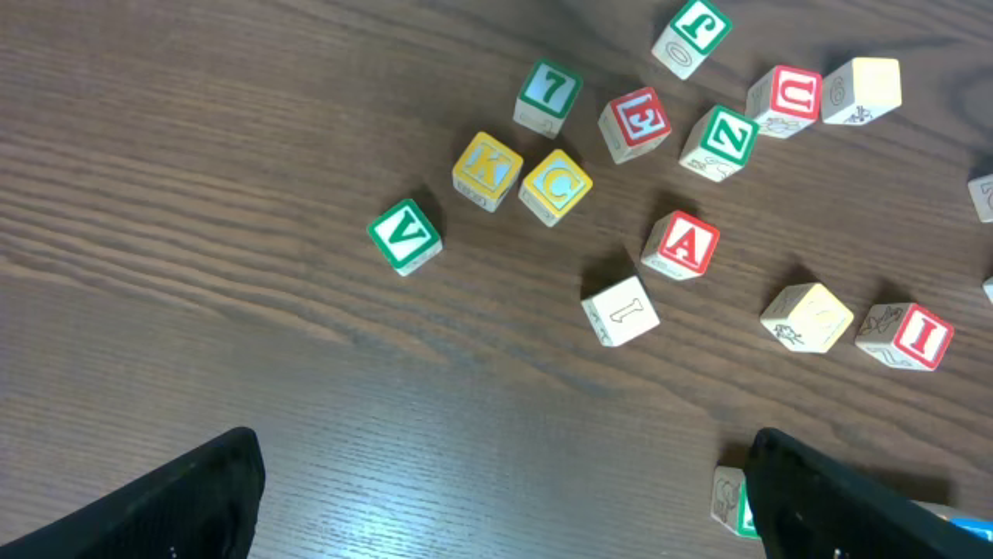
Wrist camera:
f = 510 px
[INFO] grip width for the yellow cube at pixel column 556, row 185: 3.6 cm
